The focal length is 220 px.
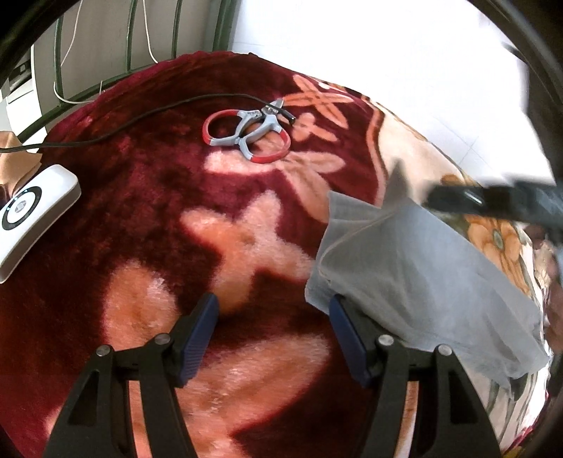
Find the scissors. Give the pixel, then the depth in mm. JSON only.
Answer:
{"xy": [248, 132], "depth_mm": 234}

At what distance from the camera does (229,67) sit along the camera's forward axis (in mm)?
298

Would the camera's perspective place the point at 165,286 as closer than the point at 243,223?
Yes

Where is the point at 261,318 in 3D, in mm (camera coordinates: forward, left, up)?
(121, 7, -46)

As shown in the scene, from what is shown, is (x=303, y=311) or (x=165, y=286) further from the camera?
(x=303, y=311)

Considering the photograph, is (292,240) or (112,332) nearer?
(112,332)

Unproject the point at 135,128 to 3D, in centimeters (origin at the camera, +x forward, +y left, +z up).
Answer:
(16.0, 13.5, 11.0)

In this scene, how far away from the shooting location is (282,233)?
165mm

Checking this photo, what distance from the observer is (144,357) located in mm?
59

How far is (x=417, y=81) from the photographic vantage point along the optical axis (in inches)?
15.21

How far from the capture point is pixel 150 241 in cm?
12.3

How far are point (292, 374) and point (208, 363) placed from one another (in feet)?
0.152

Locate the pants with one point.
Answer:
(422, 282)

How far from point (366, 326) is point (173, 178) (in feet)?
0.551

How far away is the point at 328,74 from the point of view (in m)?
0.477

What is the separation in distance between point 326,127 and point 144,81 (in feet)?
0.933

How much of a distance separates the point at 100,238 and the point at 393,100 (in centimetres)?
72.3

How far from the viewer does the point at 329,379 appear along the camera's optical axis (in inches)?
4.13

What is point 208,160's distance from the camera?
0.184 meters
